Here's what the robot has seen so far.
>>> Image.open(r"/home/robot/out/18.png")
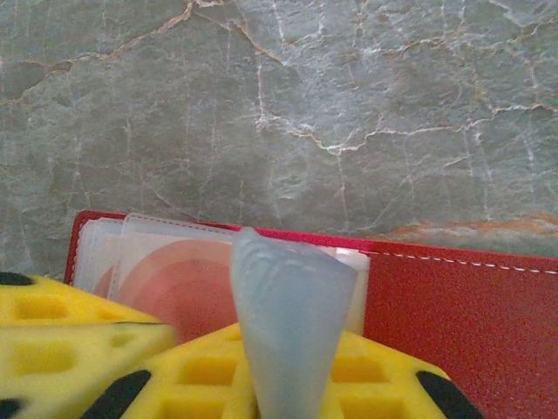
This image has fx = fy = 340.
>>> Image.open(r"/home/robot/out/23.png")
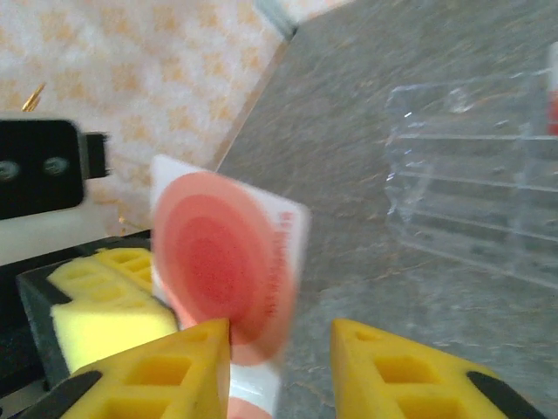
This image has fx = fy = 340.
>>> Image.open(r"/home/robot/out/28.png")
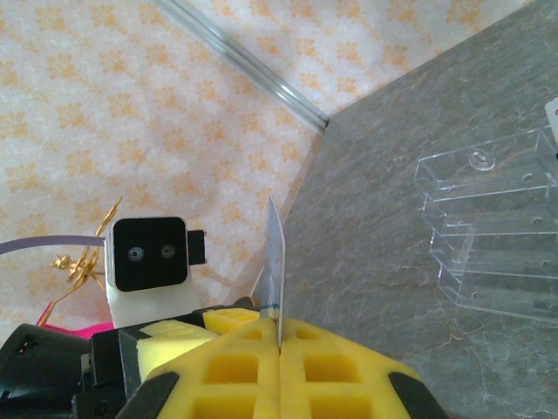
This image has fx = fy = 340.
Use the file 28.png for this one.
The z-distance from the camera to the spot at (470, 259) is 31.8 centimetres.
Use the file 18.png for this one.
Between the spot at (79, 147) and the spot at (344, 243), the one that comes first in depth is the spot at (344, 243).
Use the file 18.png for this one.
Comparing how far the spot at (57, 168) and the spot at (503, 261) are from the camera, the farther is the spot at (57, 168).
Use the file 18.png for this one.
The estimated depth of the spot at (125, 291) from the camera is 10.4 centimetres.
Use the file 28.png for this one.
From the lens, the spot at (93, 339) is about 16.9 centimetres away.
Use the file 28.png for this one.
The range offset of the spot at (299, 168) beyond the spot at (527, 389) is 63.8 centimetres.
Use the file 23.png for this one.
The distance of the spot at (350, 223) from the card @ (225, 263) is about 30.5 centimetres.
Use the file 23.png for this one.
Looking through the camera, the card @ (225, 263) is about 8.9 centimetres away.
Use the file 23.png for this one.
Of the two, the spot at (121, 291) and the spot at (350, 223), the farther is the spot at (350, 223).
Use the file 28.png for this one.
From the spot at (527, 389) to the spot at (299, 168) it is 69.0 centimetres.
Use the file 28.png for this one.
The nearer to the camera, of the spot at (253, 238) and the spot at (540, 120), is the spot at (540, 120).
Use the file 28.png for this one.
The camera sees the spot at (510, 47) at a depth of 44.2 centimetres.
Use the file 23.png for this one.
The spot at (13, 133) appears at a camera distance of 13.3 centimetres.
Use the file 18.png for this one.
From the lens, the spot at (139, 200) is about 11.9 centimetres away.
